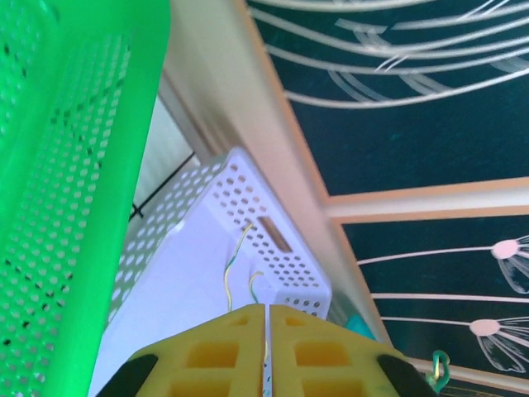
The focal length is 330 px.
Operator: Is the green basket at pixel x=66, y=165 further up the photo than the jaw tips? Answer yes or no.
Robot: Yes.
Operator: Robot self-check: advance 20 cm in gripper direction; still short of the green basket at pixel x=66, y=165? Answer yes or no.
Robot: No
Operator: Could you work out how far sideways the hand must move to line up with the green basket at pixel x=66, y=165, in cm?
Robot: 12.8 cm to the left.
